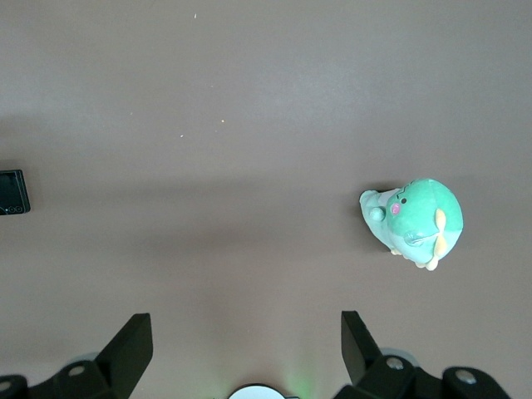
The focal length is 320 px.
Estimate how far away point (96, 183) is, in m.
0.61
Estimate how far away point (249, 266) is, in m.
0.65
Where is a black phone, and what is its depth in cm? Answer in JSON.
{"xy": [13, 194], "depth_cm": 59.9}
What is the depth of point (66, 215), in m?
0.62
